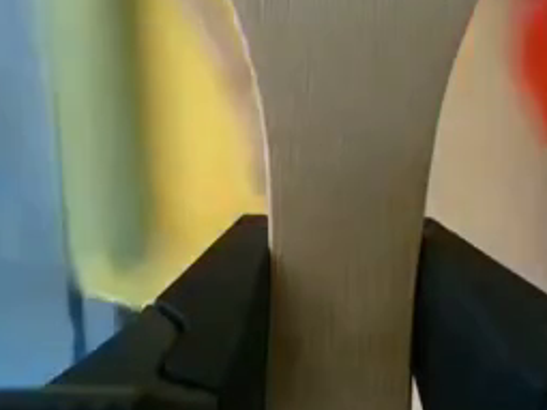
The point at (408, 123) lies at roughly 8.6 cm from the camera.
Of the wooden spatula near (344, 5) and the point at (63, 350), the one sitting further away is the point at (63, 350).
By my estimate, the point at (518, 177) is 29.2 cm from the camera.
The wooden spatula near (344, 5) and the point at (174, 114) are 33.4 cm apart.
Between the point at (174, 114) and the point at (312, 331), the more distant from the lens is the point at (174, 114).
The Euclidean distance from the point at (518, 177) to the point at (52, 273) measures 200.5 cm.
